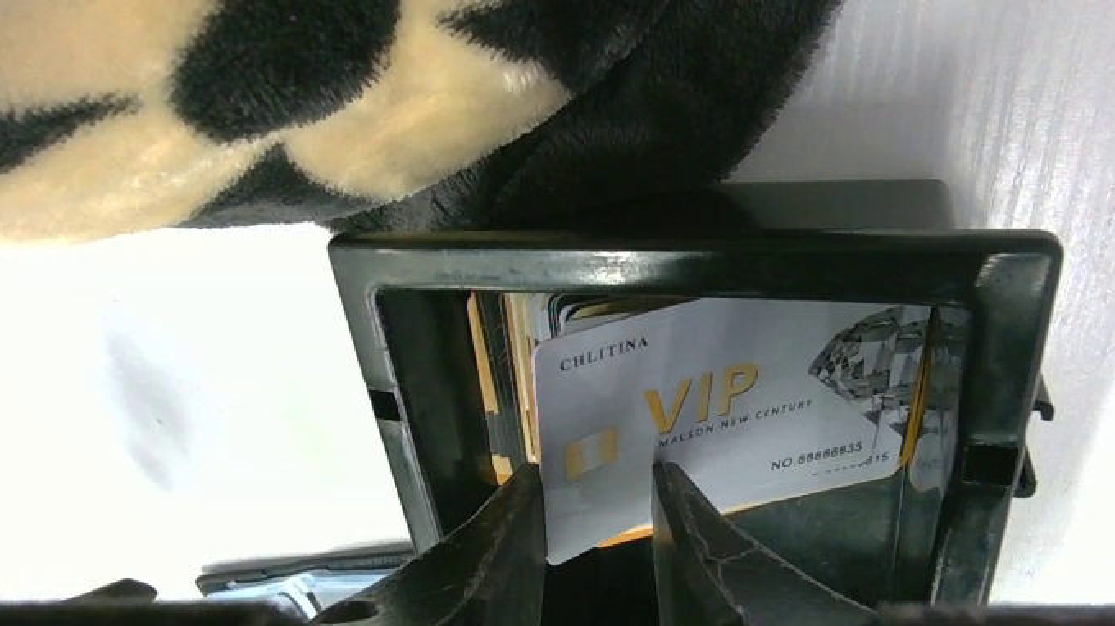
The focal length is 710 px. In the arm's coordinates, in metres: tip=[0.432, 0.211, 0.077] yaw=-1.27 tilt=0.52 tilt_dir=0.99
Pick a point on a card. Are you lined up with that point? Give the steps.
Card: at (755, 392)
Spot straight below the gripper: (597, 475)
Error right in the image ~ 0.029 m
Error up in the image ~ 0.017 m
Image right, in the arm's axes = (cos(yaw), sin(yaw)) = (cos(-1.27), sin(-1.27)) = (0.296, -0.955)
Image up, in the arm's axes = (-sin(yaw), cos(yaw)) = (0.955, 0.296)
Move = error right * image right + error up * image up = 0.029 * (0.296, -0.955) + 0.017 * (0.955, 0.296) = (0.025, -0.023) m
Target = tip + move = (0.432, 0.211) + (0.025, -0.023) = (0.457, 0.188) m
Length of the move = sqrt(0.025**2 + (-0.023)**2) = 0.034 m
Lined up (within 0.02 m)? 0.034 >= 0.02, so no
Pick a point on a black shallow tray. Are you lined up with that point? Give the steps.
Black shallow tray: at (737, 241)
Spot straight below the gripper: (597, 475)
Error right in the image ~ 0.027 m
Error up in the image ~ 0.056 m
Image right, in the arm's axes = (cos(yaw), sin(yaw)) = (cos(-1.27), sin(-1.27)) = (0.296, -0.955)
Image up, in the arm's axes = (-sin(yaw), cos(yaw)) = (0.955, 0.296)
Move = error right * image right + error up * image up = 0.027 * (0.296, -0.955) + 0.056 * (0.955, 0.296) = (0.061, -0.009) m
Target = tip + move = (0.432, 0.211) + (0.061, -0.009) = (0.493, 0.202) m
Length of the move = sqrt(0.061**2 + (-0.009)**2) = 0.062 m
Lined up (within 0.02 m)? 0.062 >= 0.02, so no
